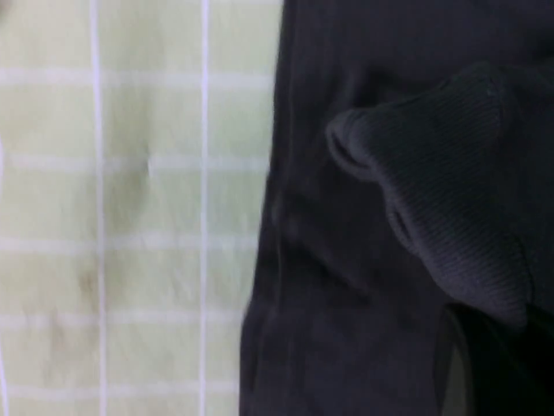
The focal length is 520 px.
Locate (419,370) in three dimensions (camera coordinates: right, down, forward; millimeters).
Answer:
(70, 80, 255)

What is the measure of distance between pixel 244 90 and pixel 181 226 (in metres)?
0.069

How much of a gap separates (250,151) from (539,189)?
0.133 meters

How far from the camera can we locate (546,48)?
229 mm

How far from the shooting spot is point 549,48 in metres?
0.229

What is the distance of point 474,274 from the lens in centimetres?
11.8

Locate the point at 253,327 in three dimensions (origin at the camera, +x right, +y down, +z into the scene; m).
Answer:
(-0.012, 0.058, 0.253)

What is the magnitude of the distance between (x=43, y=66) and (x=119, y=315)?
4.57 inches

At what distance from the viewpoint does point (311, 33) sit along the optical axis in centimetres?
22.6

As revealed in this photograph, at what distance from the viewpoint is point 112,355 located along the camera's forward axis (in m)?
0.254

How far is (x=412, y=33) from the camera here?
0.743 ft

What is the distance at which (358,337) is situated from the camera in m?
0.251

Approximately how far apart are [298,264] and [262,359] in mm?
51

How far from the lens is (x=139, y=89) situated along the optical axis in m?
0.224

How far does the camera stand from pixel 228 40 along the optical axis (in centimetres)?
22.6

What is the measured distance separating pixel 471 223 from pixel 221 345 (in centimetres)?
16.6

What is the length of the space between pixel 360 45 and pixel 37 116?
0.461 ft

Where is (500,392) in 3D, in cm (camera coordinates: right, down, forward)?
(3.7, 3.0, 8.5)
